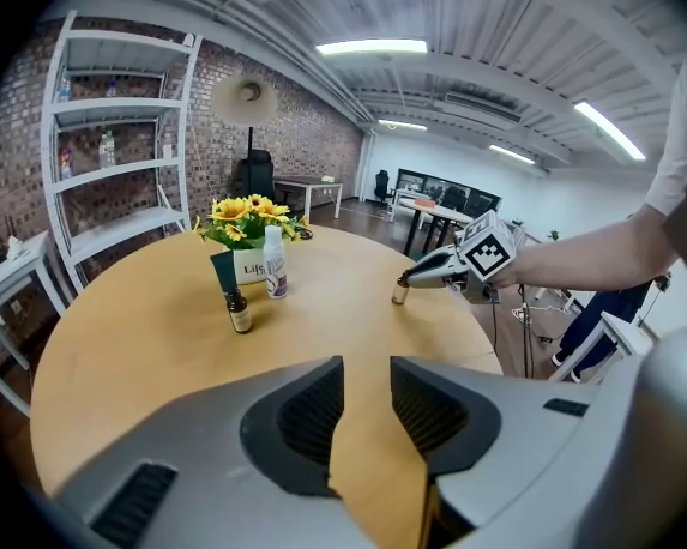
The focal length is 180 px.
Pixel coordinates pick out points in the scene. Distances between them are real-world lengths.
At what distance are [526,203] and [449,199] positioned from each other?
2.768 meters

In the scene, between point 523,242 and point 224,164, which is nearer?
point 224,164

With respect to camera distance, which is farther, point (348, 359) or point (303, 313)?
point (303, 313)

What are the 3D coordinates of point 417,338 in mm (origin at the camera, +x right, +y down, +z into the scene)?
(133, 119, 306)

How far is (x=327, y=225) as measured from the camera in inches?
126.23

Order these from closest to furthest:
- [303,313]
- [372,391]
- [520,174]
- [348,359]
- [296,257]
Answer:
[372,391], [348,359], [303,313], [296,257], [520,174]

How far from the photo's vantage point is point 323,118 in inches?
120.00

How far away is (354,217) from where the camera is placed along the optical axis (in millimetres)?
3949

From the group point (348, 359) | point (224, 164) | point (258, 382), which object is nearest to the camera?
point (258, 382)

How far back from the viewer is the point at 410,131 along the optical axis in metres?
4.306

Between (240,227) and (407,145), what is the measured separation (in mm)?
6190

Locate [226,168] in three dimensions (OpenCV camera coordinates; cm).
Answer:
(-150.4, -129.3, 188.1)

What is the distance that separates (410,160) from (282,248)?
6.100m

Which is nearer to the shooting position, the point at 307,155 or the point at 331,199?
the point at 307,155

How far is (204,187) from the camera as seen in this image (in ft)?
5.708

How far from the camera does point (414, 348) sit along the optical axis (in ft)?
0.939

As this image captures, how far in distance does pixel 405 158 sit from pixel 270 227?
6.106m

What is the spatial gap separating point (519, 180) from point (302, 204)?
627.8cm

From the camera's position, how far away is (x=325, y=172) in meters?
3.978

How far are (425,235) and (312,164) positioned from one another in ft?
9.368

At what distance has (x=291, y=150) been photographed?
2.761 metres

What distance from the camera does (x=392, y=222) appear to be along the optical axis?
13.301 feet

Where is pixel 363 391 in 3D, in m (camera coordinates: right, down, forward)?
(0.024, 0.158, 0.221)
